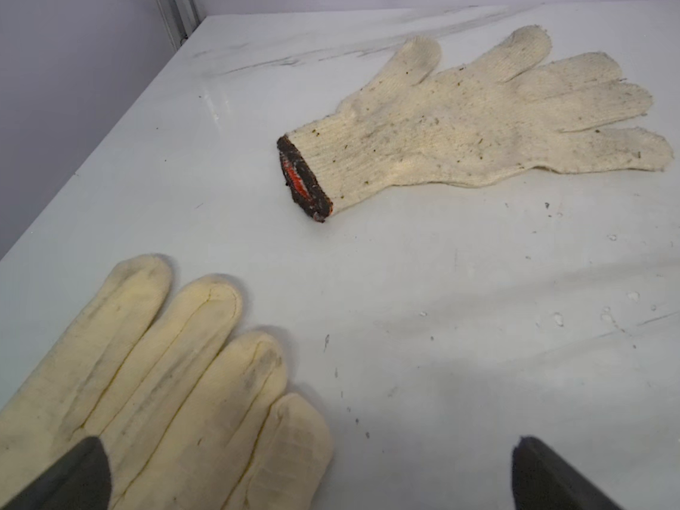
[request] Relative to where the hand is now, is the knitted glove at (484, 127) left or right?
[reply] right
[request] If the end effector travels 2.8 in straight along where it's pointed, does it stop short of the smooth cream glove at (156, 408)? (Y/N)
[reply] N
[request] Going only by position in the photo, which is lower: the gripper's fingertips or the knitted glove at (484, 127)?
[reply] the gripper's fingertips
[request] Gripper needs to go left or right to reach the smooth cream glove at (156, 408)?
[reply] left
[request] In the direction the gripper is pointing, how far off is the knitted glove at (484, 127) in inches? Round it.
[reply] 7 in
